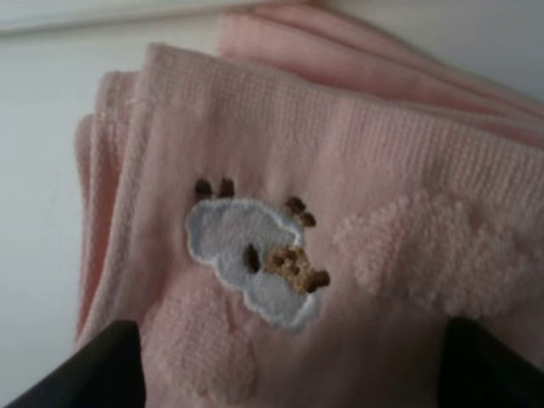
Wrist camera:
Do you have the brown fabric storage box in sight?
no
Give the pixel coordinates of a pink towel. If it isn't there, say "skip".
(357, 170)
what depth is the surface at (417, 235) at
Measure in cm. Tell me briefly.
Approximately 11.6 cm.
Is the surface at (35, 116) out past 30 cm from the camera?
no
